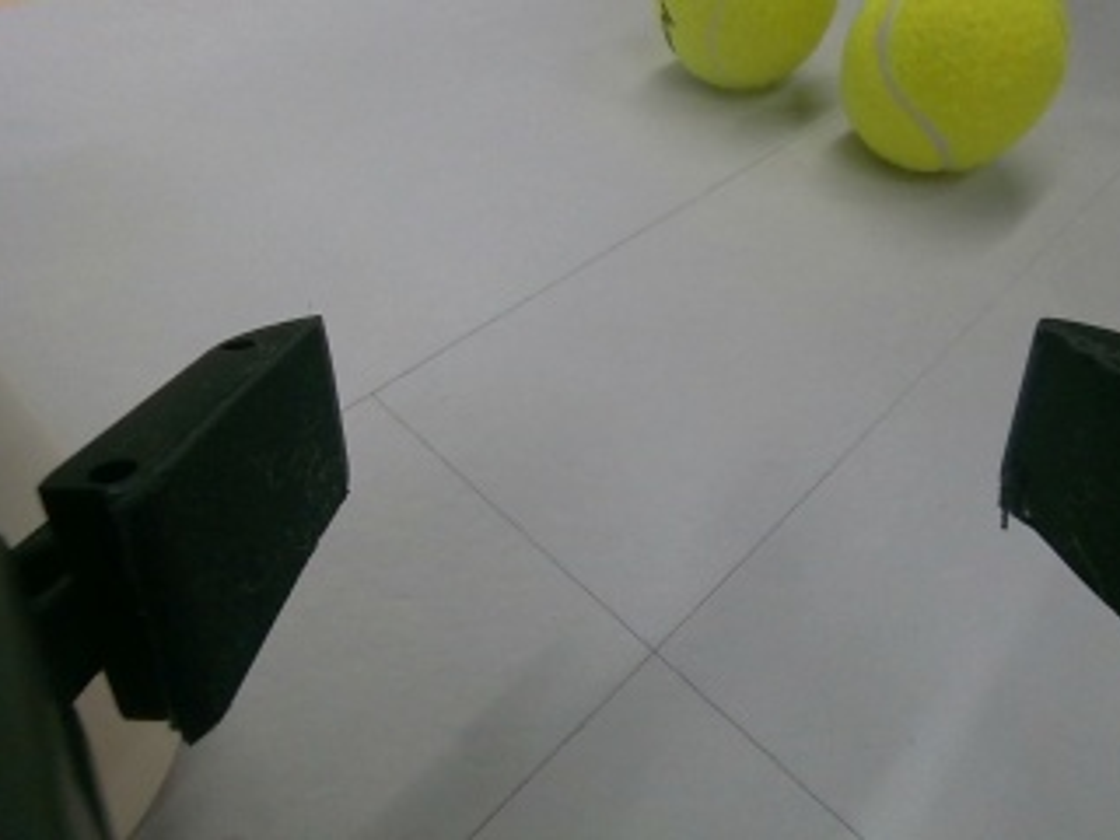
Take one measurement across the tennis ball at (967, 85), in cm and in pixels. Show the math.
Real size ≈ 6.3 cm
Edge pixels: (841, 85), (1058, 85)
Size in the image = 1058 − 841 = 217 px
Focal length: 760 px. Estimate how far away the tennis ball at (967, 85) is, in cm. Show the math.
Depth = focal length × real size / size in the image = 760 × 6.3 / 217 = 22.1 cm
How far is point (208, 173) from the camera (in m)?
0.24
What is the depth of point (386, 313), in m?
0.20
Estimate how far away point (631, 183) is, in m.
0.24
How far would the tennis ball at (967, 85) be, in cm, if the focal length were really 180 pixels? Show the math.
Depth = focal length × real size / size in the image = 180 × 6.3 / 217 = 5.2 cm
